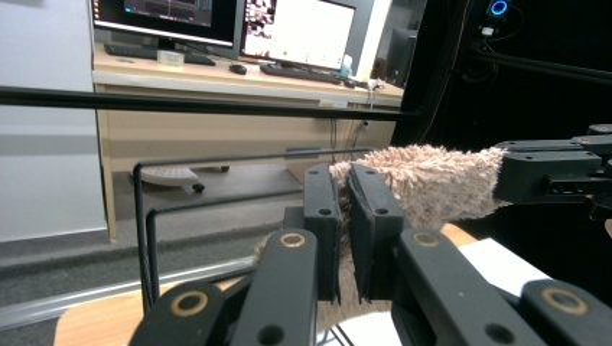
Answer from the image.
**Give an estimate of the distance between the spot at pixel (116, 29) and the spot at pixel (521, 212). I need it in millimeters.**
Approximately 1921 millimeters

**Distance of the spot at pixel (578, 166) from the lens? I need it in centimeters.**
Approximately 15.7 centimeters

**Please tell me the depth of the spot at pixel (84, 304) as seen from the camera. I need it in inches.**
Approximately 15.8 inches

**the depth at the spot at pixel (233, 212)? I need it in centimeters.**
Approximately 171.8 centimeters

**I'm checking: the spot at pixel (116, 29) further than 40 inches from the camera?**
Yes

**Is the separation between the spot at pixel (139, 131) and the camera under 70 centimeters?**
No

